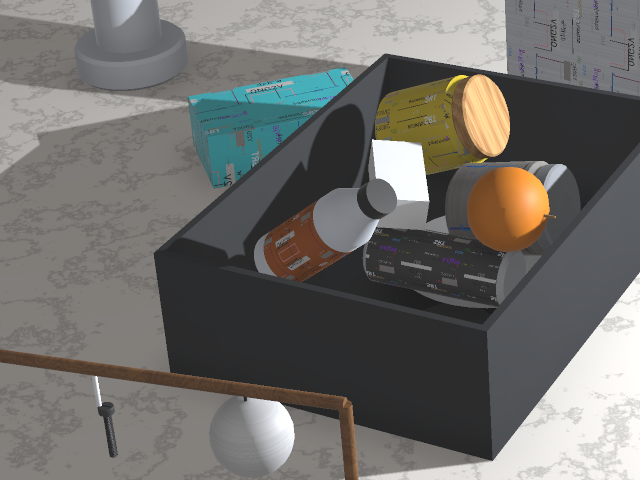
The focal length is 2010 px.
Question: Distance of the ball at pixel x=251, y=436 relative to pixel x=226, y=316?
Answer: 33 cm.

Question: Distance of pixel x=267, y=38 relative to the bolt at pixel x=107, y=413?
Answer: 97 cm.

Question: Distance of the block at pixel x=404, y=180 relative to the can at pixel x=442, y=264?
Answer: 9 cm.

